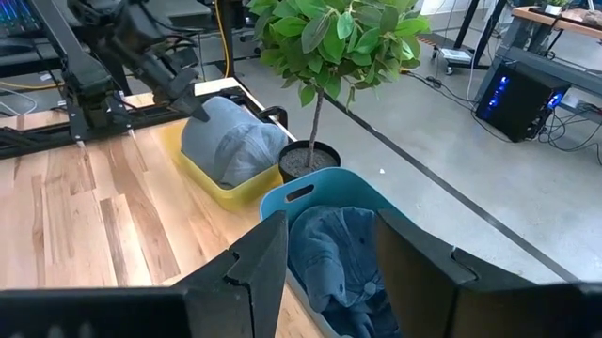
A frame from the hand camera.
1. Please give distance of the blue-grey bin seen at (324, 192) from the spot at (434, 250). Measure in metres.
0.5 m
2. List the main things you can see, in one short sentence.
I can see a wooden tabletop, a potted plant, a blue bin and a yellow bin with fabric items in them, a black robot arm, gripper fingers, cables and a black computer case.
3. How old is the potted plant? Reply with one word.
Unknown
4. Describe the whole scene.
A black gripper is in the foreground over a wooden tabletop, facing a blue bin with dark blue fabric inside. Behind it are a yellow bin holding greyish-blue fabric, a leafy plant in a black pot, and another black robot arm on the left. The background shows a pale floor with desks, cables and a black computer case with blue lights.
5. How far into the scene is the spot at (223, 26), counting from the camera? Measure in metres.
2.7 m
